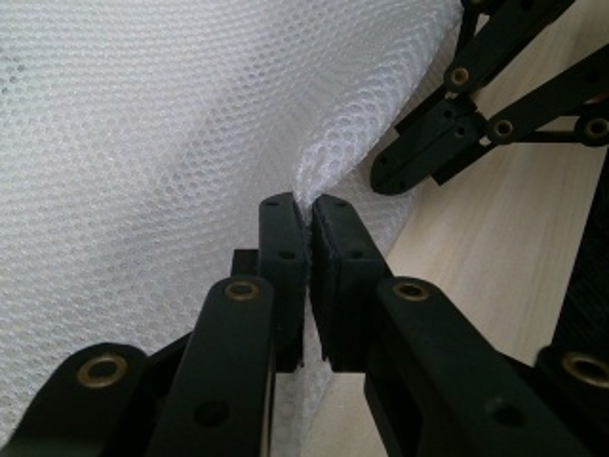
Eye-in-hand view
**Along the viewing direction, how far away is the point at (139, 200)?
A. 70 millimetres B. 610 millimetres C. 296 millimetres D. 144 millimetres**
D

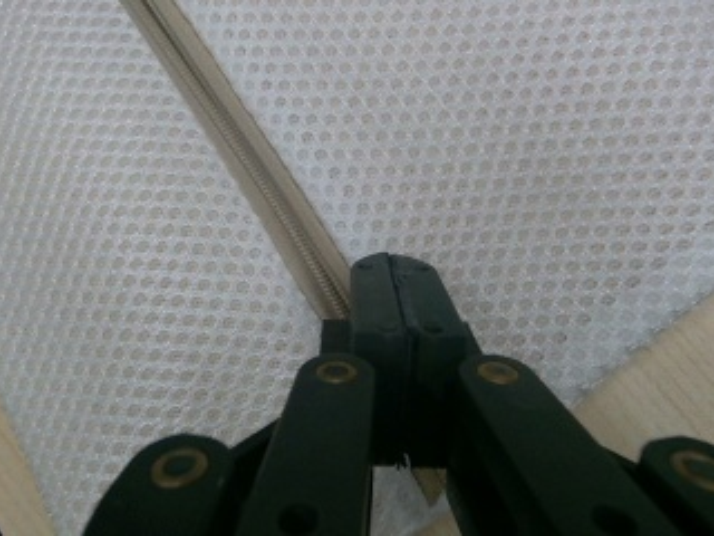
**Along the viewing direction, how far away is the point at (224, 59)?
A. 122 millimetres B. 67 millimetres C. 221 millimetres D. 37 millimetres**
A

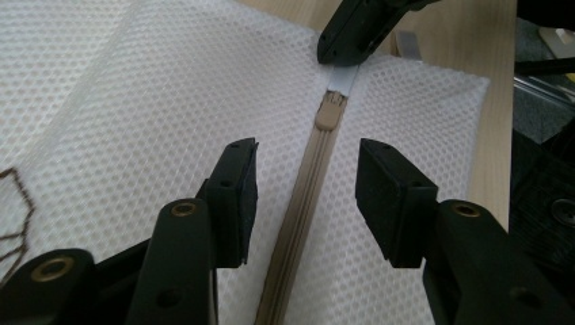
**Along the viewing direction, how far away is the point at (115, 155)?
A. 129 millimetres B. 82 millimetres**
A

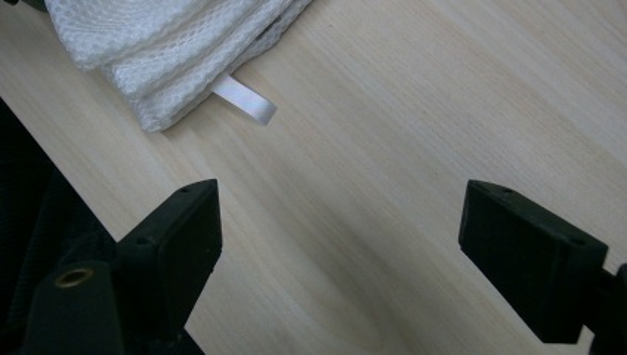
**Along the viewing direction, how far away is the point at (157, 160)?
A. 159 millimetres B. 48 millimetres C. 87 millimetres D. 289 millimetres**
A

